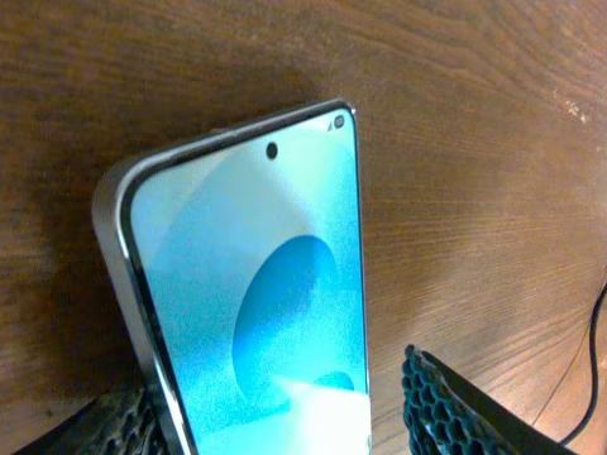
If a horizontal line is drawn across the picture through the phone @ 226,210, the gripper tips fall below it.
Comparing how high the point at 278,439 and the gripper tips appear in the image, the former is lower.
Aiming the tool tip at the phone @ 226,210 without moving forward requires 1.2 cm left and 4.1 cm up.
